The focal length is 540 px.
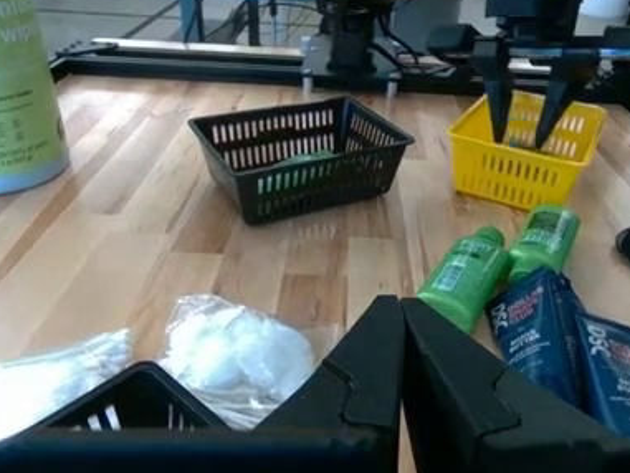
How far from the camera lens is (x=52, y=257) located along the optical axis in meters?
0.379

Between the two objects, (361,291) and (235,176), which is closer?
(361,291)

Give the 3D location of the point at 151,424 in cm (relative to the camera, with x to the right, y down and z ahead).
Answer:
(-6.7, 7.7, 22.4)

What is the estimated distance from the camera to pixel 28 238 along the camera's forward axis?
1.298ft

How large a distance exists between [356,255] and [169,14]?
4.025 meters

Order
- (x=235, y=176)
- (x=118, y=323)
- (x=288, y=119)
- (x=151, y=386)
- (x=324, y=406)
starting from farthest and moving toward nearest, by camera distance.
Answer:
(x=288, y=119) → (x=235, y=176) → (x=118, y=323) → (x=151, y=386) → (x=324, y=406)

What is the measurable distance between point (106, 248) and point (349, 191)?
0.186 meters

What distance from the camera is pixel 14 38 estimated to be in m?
0.402

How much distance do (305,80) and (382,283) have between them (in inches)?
15.89

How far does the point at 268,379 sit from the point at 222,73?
531 mm

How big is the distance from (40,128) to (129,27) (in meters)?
3.572

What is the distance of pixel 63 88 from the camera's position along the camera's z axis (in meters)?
0.669

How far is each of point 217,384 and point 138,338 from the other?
8.2 cm

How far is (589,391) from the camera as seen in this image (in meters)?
0.250

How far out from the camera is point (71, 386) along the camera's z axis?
253 mm

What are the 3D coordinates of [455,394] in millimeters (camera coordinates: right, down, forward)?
(18, 20, 66)

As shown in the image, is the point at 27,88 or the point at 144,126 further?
the point at 144,126

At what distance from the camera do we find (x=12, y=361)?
28.1 centimetres

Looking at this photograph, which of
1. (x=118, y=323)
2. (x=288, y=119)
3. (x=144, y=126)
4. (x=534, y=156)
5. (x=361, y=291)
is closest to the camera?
(x=118, y=323)

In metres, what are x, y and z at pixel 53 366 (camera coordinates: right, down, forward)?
(-0.125, 0.063, 0.266)

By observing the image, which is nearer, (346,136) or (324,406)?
(324,406)

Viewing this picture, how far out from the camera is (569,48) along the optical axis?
416 millimetres

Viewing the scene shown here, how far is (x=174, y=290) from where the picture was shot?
1.143 feet
